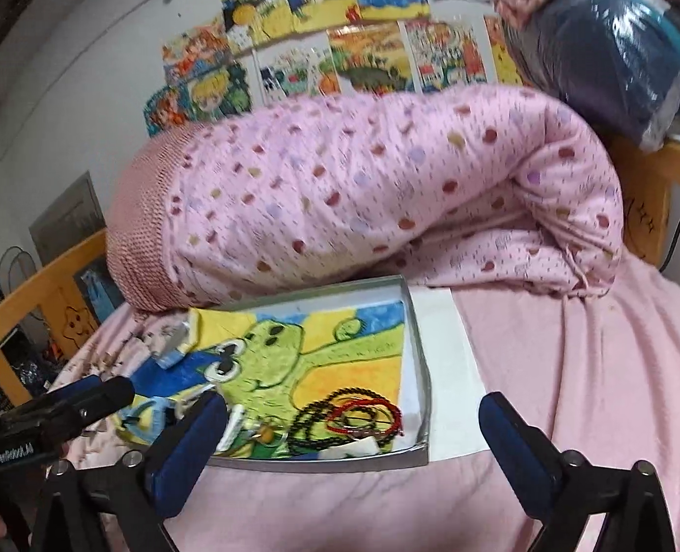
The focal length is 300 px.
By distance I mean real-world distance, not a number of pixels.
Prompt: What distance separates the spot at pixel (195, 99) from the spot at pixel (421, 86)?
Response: 0.842 m

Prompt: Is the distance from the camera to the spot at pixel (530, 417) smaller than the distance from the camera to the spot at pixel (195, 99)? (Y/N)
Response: Y

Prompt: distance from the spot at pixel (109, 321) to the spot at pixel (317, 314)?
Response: 0.483 m

